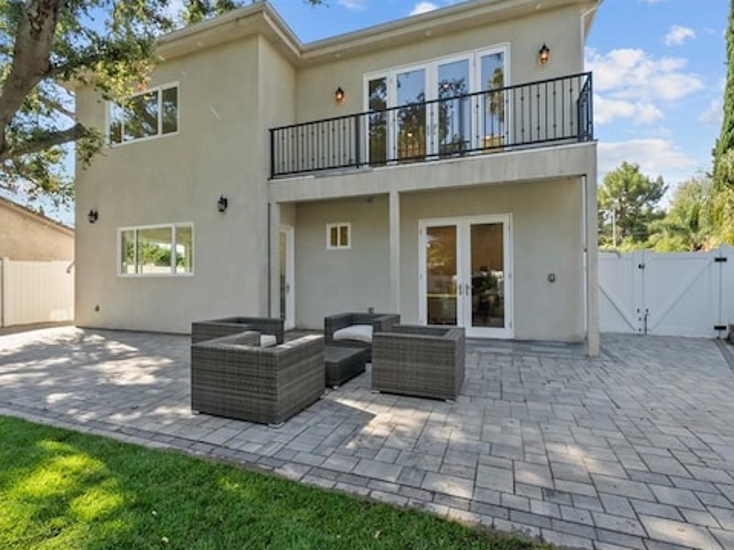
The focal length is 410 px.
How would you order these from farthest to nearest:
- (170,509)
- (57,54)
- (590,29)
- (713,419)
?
(590,29) > (57,54) > (713,419) > (170,509)

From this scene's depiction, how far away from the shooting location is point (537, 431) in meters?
3.75

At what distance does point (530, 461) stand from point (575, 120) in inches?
257

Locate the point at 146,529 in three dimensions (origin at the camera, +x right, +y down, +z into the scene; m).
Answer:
(-1.21, 1.39, 2.19)

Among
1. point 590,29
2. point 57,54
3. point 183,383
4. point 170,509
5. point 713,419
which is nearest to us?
point 170,509

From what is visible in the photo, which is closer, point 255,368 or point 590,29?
point 255,368

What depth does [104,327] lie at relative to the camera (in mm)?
9727

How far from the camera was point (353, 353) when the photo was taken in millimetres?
5470

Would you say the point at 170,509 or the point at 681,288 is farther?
the point at 681,288

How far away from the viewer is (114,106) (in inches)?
385

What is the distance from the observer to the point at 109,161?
9761 millimetres

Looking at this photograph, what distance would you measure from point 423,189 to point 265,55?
14.4 feet

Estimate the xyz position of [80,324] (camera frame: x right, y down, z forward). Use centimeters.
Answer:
(-722, 123, 997)

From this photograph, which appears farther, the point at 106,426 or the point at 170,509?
the point at 106,426

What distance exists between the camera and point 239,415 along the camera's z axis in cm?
386

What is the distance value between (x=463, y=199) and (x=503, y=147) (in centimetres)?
154

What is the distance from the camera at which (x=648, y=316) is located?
907 centimetres

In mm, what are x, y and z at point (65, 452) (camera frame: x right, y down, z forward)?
(-2353, 1380, 3081)

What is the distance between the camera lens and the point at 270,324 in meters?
6.20

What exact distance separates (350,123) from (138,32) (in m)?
4.59

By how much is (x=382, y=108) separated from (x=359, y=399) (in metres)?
6.57

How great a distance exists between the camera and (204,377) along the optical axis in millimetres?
3983

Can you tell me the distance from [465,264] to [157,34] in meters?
8.20
